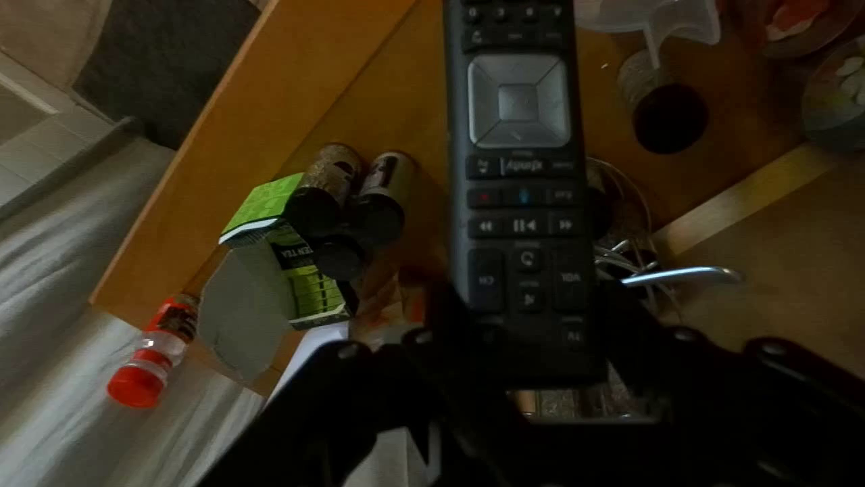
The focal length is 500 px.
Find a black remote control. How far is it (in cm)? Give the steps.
Position in the image: (521, 228)
Edge pixels: (451, 197), (586, 185)
Size in the image = sqrt((586 - 451)^2 + (197 - 185)^2) = 136 px
True size: about 4.5 cm
Depth = focal length * true size / size in the image = 500 * 4.5 / 136 = 16.5 cm
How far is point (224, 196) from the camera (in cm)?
52.3
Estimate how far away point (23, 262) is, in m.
1.09
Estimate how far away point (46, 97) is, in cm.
144.7
